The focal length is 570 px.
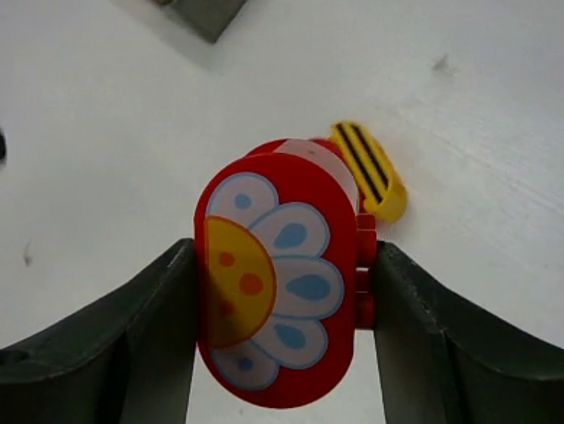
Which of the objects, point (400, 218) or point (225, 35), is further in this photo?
point (225, 35)

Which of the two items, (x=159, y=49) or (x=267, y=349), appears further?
(x=159, y=49)

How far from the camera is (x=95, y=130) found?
0.477m

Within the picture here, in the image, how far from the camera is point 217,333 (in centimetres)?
13.7

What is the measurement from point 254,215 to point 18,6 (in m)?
0.572

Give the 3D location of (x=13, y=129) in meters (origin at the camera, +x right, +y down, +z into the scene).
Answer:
(-0.251, -0.078, 0.527)

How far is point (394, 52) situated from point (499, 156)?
102mm

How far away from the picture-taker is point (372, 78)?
1.226 feet

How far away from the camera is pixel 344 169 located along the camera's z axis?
0.141 meters

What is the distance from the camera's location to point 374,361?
0.324 metres

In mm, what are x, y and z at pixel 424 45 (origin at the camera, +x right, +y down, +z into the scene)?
(93, -109, 363)

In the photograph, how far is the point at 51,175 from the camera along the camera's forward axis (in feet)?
1.595

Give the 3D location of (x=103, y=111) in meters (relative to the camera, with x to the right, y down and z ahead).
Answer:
(-0.152, -0.086, 0.480)

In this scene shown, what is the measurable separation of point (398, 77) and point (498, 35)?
65 millimetres

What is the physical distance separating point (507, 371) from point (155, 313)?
0.058 meters

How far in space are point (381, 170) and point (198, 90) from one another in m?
0.185

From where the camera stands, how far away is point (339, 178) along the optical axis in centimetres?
13.2

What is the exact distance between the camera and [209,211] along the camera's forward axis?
0.434 ft

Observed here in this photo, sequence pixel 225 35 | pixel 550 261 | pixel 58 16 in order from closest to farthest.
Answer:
pixel 550 261 < pixel 225 35 < pixel 58 16

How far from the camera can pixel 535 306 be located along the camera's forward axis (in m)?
0.296

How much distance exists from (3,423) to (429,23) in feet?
1.204

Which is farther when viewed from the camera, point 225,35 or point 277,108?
point 225,35

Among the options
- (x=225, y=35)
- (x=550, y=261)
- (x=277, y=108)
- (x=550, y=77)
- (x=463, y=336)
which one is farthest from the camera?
(x=225, y=35)
